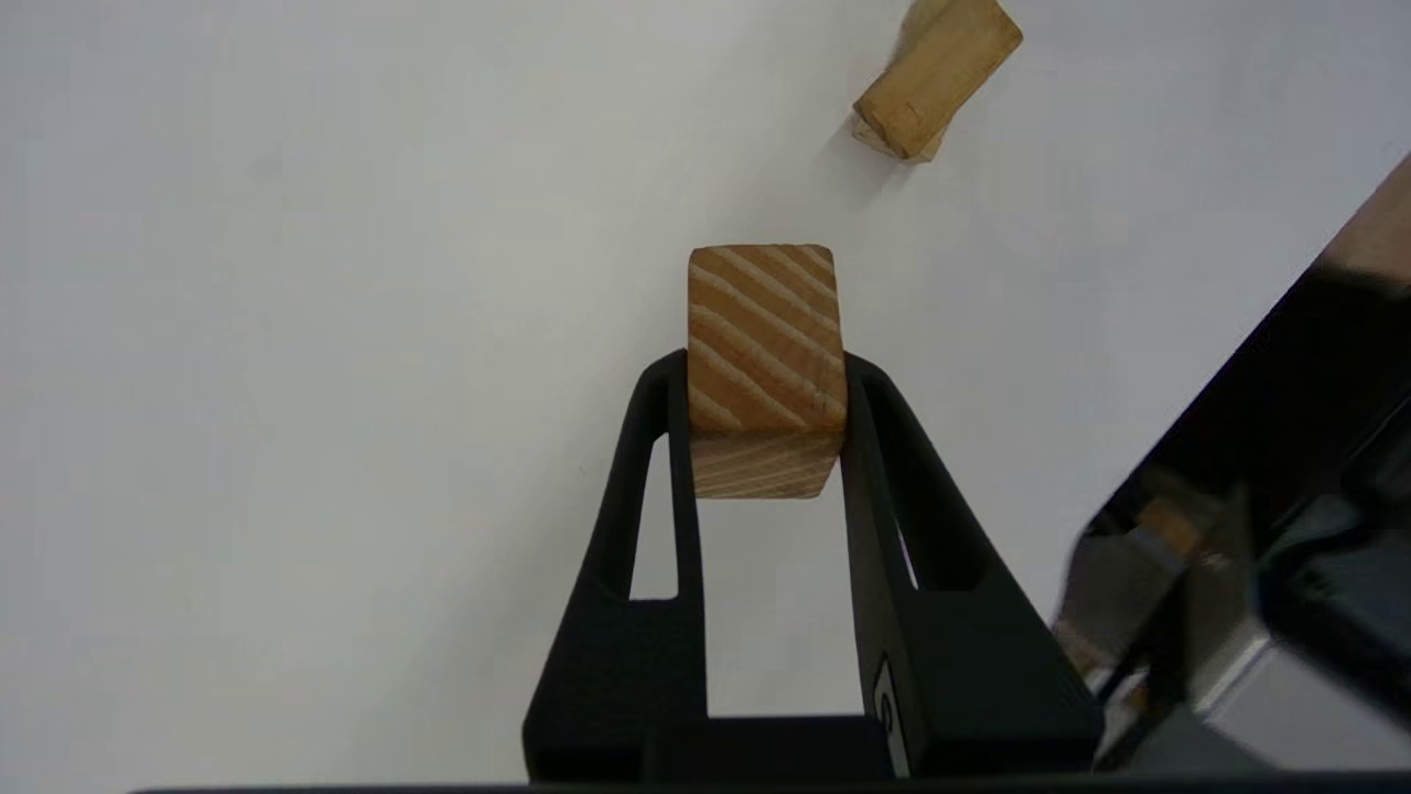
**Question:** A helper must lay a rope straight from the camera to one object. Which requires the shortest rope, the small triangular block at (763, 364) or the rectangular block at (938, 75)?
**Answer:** the small triangular block

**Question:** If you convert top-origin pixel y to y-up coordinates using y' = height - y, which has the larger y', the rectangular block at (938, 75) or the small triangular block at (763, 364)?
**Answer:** the rectangular block

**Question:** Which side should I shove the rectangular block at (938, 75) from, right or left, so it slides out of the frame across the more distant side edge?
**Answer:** right

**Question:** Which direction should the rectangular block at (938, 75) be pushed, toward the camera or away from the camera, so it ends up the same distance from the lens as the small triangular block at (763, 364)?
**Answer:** toward the camera

